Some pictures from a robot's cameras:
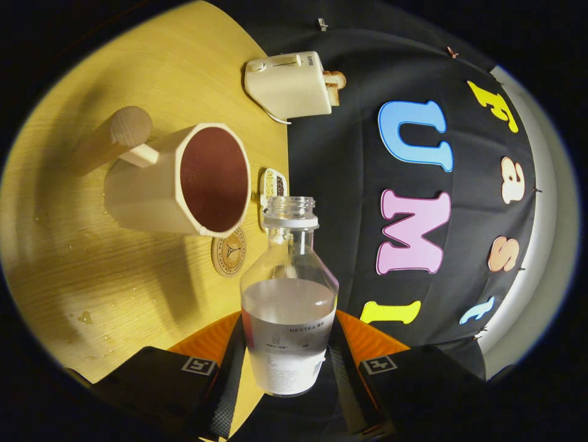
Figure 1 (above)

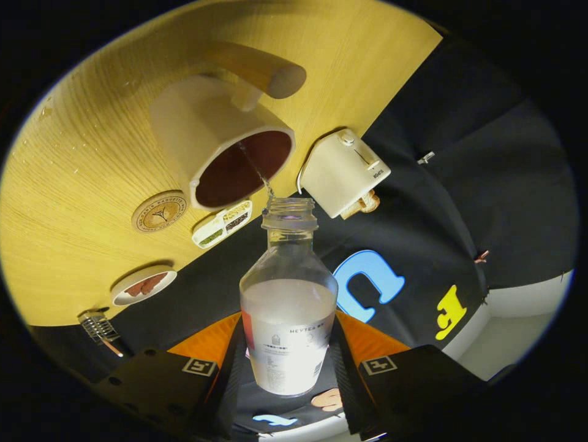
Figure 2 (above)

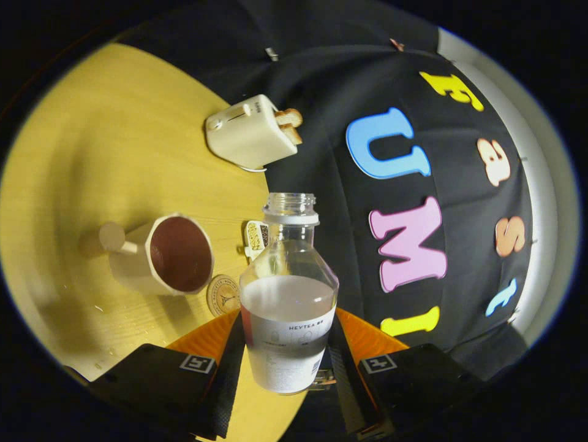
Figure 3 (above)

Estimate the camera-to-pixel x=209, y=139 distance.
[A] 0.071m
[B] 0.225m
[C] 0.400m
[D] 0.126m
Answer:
[C]
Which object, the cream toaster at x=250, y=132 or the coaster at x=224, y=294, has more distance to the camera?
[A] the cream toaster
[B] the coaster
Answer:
[A]
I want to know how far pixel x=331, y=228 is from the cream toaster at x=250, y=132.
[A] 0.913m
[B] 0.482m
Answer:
[B]
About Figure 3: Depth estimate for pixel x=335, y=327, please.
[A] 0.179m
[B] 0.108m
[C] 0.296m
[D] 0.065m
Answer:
[B]
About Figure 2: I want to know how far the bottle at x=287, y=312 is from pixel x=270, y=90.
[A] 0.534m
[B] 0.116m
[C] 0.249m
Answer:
[B]
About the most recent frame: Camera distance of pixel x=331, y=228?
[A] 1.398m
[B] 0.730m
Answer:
[B]
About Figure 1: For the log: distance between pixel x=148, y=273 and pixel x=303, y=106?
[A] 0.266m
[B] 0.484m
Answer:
[B]
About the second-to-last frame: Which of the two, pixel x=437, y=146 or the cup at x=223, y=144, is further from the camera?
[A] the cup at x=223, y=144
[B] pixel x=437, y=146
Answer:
[B]
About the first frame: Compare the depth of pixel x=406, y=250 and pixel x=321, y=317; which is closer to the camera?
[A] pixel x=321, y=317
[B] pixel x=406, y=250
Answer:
[A]
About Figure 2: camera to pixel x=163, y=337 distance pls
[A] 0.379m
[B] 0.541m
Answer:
[B]
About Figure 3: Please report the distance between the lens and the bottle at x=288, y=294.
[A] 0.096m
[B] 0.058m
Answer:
[A]
